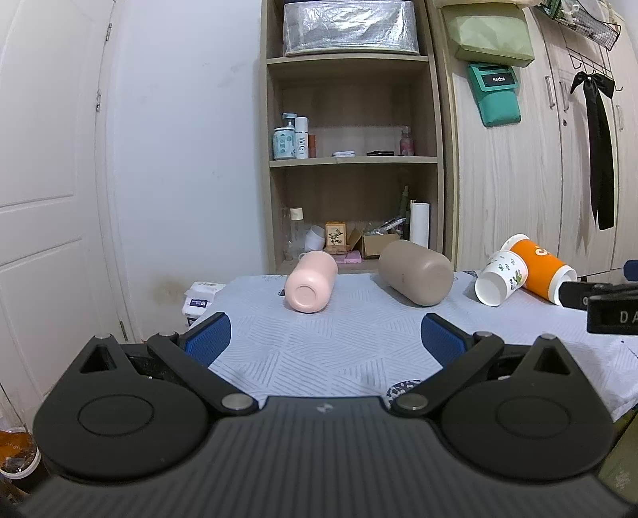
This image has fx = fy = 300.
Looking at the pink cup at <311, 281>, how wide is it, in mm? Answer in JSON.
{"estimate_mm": 59}
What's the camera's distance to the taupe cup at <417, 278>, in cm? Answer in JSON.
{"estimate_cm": 37.6}
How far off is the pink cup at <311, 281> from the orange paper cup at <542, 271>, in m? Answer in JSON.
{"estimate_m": 0.349}
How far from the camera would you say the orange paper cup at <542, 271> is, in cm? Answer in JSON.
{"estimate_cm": 36.2}
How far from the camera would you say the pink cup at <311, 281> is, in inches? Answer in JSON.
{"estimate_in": 14.7}
